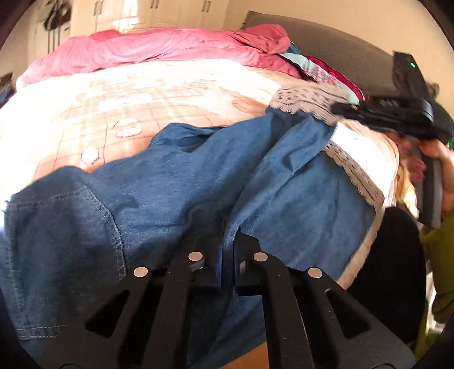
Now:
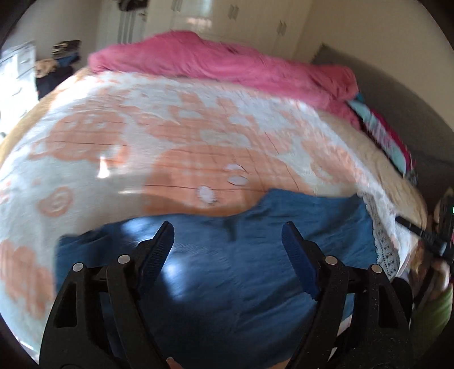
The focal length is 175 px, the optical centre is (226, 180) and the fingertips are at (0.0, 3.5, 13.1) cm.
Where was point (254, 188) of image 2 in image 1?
[149, 135]
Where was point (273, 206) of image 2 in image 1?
[163, 143]
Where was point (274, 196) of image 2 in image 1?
[167, 131]
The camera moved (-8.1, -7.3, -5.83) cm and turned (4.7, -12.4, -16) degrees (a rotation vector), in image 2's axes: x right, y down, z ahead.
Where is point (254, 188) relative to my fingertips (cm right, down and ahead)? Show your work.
In image 1: (149, 135)
Lens distortion: too large to triangulate
Depth by eye ~ 28.0 cm
Right of the camera = (x - centre x) * depth / focal length = (254 - 226) * 28.0 / 175 = 4.5 cm
Down from the camera = (y - centre y) * depth / focal length = (188 - 180) * 28.0 / 175 = 1.3 cm
Offset = (right, down, depth) - fingertips = (4.5, 1.3, 28.0) - (0.0, 3.5, 13.1) = (4.5, -2.2, 14.9) cm
Between the fingers? no
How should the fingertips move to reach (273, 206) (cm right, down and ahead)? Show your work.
In image 1: (163, 143)
Lens distortion: small
Without the rotation = (163, 143) rotated by (-4.7, 12.4, 16) degrees = (213, 149)
Parallax in x = 213 - 273 = -60 px
Pixels from centre = 213 - 226 = -13 px
Depth = (focal length * move right - pixels from centre * move ahead) / parallax = (175 * (-8.1) - (-13) * (-5.83)) / (-60) = (-1417.5 - 75.79) / (-60) = -1493.29 / (-60) = 24.9 cm
Right of the camera = (x - centre x) * depth / focal length = (273 - 226) * 24.9 / 175 = 6.7 cm
Down from the camera = (y - centre y) * depth / focal length = (206 - 180) * 24.9 / 175 = 3.7 cm
Offset = (right, down, depth) - fingertips = (6.7, 3.7, 24.9) - (0.0, 3.5, 13.1) = (6.7, 0.2, 11.8) cm
Between the fingers? no
